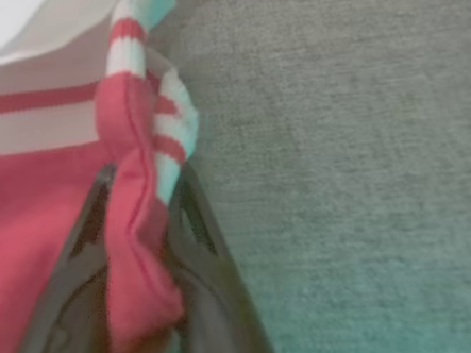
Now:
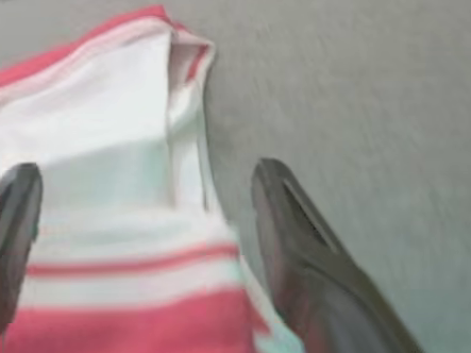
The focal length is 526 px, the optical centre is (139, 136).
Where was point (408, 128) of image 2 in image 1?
[443, 113]
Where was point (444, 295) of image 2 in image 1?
out of view
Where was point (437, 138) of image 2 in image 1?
out of view
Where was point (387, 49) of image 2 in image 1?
out of view
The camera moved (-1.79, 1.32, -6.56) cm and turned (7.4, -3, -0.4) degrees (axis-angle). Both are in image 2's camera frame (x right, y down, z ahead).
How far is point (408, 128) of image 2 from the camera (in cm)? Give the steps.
In image 1: (443, 113)
Lens distortion: small
Corrected for the turn = (443, 113) rotated by (-7.4, 3, 0.4) degrees = (482, 184)
Parallax in x = 482 - 408 = 74 px
Pixels from centre = 482 - 139 = 343 px
Depth = (focal length * move right - pixels from centre * move ahead) / parallax = (526 * (-1.79) - 343 * (-6.56)) / 74 = (-941.54 - (-2250.08)) / 74 = 1308.54 / 74 = 17.7 cm
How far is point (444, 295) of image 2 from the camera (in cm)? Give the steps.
In image 1: out of view, so can't triangulate
Depth by eye ~ 13.5 cm
